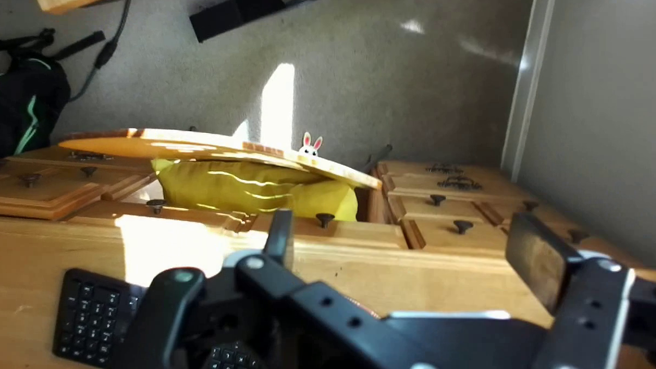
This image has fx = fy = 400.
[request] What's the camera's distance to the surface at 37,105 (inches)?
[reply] Maybe 43.5 in.
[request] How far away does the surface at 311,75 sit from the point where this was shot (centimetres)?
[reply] About 122.1 cm from the camera.
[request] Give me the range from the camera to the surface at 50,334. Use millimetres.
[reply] Estimated at 596 mm.
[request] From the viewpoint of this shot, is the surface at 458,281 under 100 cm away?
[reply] Yes.
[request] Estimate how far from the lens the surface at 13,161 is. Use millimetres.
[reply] It's 868 mm away.
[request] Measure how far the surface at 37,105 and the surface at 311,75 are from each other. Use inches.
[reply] About 30.5 in, straight-line.
